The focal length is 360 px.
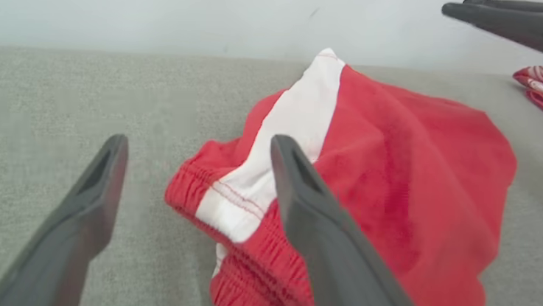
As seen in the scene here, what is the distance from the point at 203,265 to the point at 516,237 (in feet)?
0.671

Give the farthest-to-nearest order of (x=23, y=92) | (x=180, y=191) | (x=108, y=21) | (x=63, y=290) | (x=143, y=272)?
(x=108, y=21), (x=23, y=92), (x=143, y=272), (x=180, y=191), (x=63, y=290)

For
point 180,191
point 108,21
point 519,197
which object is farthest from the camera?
point 108,21

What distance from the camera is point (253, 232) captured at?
13.7 centimetres

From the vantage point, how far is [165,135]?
22.1 centimetres

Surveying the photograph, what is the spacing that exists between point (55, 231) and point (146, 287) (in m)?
0.099

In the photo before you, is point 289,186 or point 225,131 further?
point 225,131

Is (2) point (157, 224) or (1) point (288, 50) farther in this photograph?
(1) point (288, 50)

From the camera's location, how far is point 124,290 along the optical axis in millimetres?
151

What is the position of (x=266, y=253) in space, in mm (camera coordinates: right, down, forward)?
(-2, 36, 137)

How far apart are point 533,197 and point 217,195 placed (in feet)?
0.877

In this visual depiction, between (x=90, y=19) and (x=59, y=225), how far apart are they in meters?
0.409

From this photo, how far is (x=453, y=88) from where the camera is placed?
1.449 feet

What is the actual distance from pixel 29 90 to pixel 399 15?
21.76 inches

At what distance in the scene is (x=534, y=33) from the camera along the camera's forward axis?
0.265m

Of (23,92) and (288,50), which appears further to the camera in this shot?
(288,50)

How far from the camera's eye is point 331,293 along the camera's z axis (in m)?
0.072

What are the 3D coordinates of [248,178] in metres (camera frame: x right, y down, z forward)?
(-0.009, 0.010, 0.144)

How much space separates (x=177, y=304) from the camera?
15.5 centimetres

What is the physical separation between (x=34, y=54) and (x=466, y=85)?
0.465m

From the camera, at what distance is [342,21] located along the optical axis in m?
0.557

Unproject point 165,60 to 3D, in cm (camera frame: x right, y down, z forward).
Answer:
(-9.1, -8.0, 30.0)

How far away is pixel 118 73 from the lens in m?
0.265
